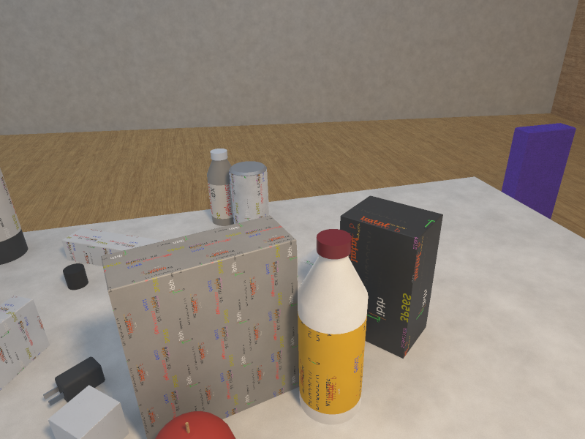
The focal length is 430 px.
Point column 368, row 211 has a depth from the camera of 48.6 cm.
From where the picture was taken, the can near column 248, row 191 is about 73.3 cm away.
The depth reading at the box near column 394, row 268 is 46.1 cm.
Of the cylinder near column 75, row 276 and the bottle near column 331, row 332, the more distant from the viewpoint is the cylinder.
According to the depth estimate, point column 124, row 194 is 262.5 cm from the camera.
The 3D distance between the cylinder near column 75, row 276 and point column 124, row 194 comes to 212.9 cm.
